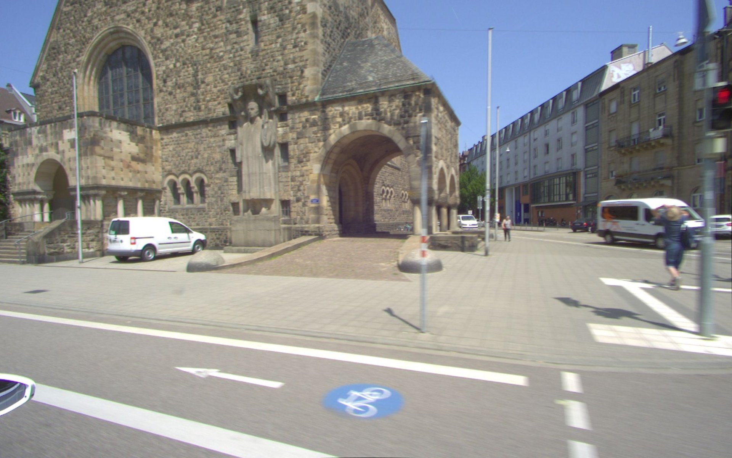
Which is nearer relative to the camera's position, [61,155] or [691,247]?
[691,247]

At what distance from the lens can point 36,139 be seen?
20.1 metres

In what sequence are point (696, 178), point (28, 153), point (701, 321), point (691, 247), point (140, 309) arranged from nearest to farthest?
point (701, 321) < point (140, 309) < point (691, 247) < point (28, 153) < point (696, 178)

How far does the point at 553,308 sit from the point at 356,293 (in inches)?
152

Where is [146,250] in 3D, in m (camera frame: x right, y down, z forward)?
(-9.21, 0.59, 15.65)

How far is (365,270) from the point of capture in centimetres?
1140

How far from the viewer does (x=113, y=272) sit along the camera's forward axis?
40.4 feet

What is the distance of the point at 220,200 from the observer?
65.8 feet

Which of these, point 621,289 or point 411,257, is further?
point 411,257

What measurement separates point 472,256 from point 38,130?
911 inches

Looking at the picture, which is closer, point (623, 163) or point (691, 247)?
point (691, 247)

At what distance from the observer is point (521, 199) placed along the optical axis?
220 ft

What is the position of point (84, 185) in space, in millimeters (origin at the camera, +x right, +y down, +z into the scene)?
(-14142, -2422, 18735)

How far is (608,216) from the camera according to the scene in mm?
21621

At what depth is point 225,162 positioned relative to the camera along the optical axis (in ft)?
65.0

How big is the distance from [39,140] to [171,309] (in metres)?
19.7

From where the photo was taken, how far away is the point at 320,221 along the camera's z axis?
17.8 metres

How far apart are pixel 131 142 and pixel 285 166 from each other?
879 centimetres

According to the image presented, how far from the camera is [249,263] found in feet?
43.5

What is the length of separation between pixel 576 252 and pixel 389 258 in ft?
28.5

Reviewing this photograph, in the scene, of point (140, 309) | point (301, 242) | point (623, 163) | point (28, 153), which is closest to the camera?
point (140, 309)

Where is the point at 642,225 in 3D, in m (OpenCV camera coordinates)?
(14.04, -0.51, 19.05)

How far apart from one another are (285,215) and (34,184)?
46.7 ft
